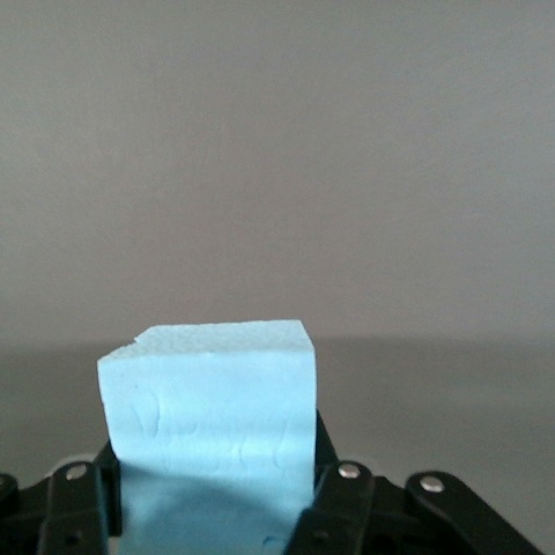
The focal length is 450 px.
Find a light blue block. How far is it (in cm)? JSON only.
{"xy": [209, 404], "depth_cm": 13.8}
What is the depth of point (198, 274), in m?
0.293
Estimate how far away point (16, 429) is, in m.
0.305
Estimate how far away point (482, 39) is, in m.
0.275
